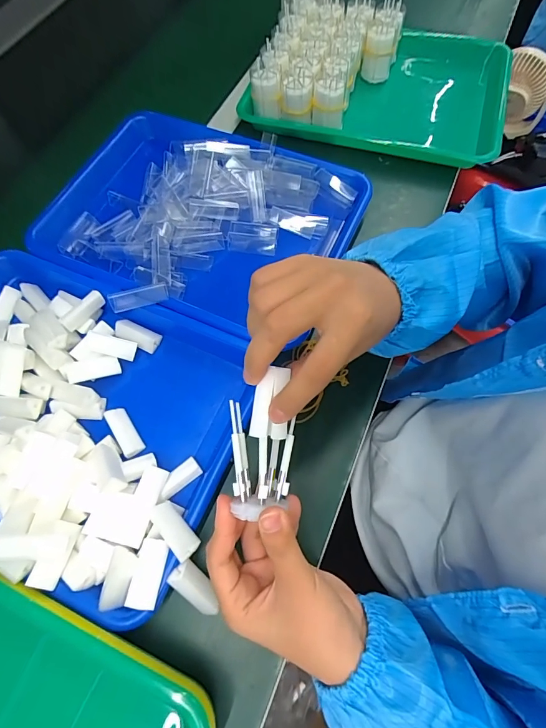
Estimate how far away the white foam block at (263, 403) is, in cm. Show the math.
Edges: (271, 366), (266, 437)
Actual size ≈ 4.5 cm
Apparent size = √((271 − 266)² + (437 − 366)²) = 71 px
Focal length ≈ 380 px
Depth = focal length × actual size / apparent size = 380 × 4.5 / 71 = 24.1 cm
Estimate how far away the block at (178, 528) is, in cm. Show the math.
Edges: (155, 505), (192, 554)
Actual size ≈ 4.8 cm
Apparent size = √((192 − 155)² + (554 − 505)²) = 61 px
Depth = focal length × actual size / apparent size = 380 × 4.8 / 61 = 29.9 cm
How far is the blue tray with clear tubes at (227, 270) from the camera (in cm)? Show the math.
Edges: (91, 160), (338, 257)
Actual size ≈ 31.0 cm
Apparent size = √((338 − 91)² + (257 − 160)²) = 265 px
Depth = focal length × actual size / apparent size = 380 × 31.0 / 265 = 44.5 cm
